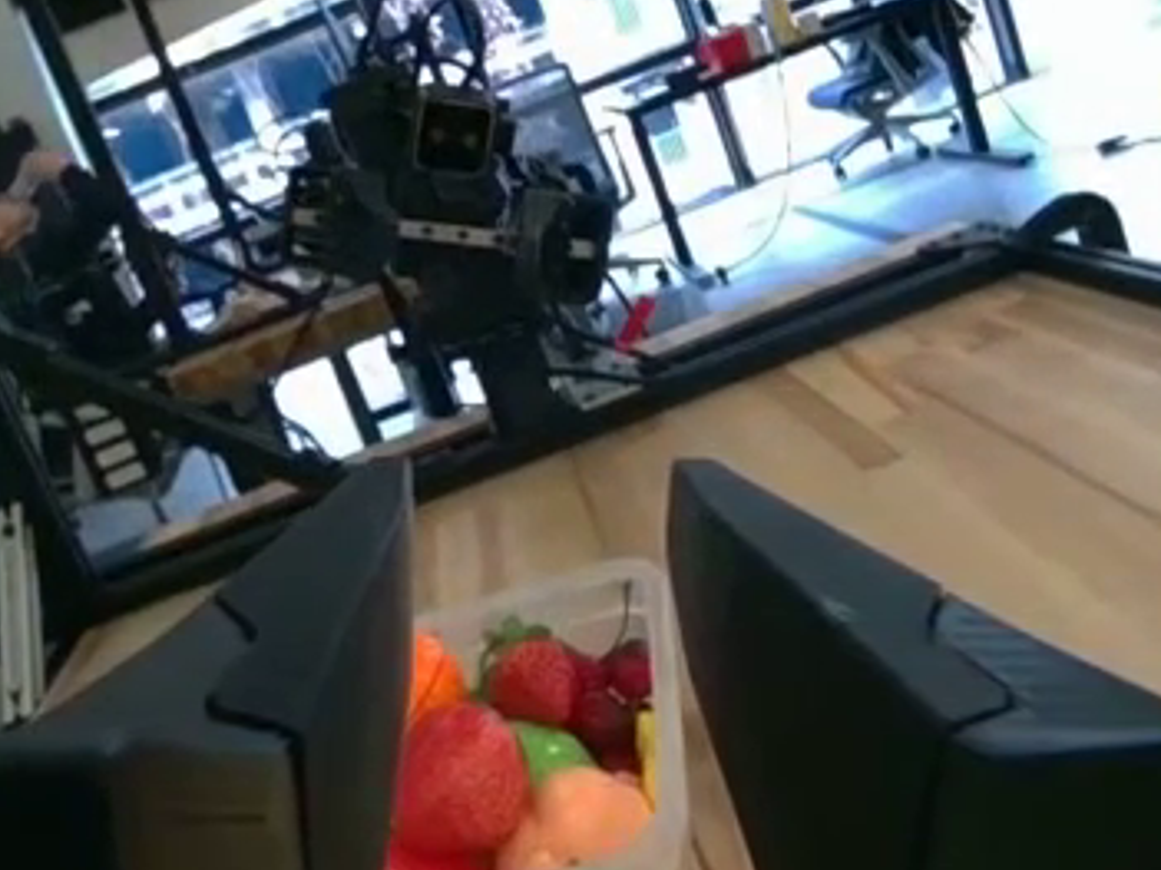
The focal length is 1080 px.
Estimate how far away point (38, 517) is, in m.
0.762
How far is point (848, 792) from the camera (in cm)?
7.1
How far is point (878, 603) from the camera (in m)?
0.074
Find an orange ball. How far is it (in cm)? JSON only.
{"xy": [438, 673], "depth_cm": 40.2}
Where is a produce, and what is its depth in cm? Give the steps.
Position in the image: (464, 769)
Opposite edges: (463, 702), (463, 851)
Apparent size = 851 − 702 = 149 px
Real size ≈ 4.3 cm
Depth = focal length × real size / apparent size = 1080 × 4.3 / 149 = 31.2 cm
